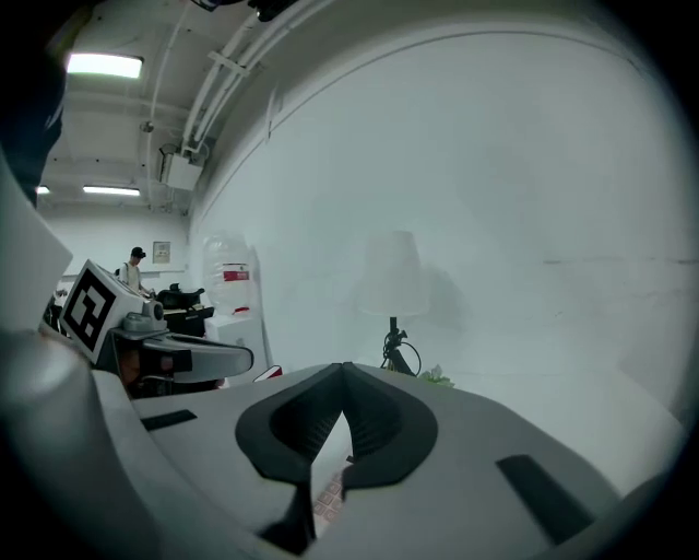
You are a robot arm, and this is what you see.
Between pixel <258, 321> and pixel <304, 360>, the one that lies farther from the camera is pixel <258, 321>.
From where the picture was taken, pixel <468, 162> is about thirty-five centimetres away.
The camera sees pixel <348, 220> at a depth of fifty-seven centimetres.
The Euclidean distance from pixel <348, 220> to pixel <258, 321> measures seventy-six centimetres.
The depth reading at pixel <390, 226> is forty-nine centimetres.
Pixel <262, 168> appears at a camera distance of ninety-one centimetres.
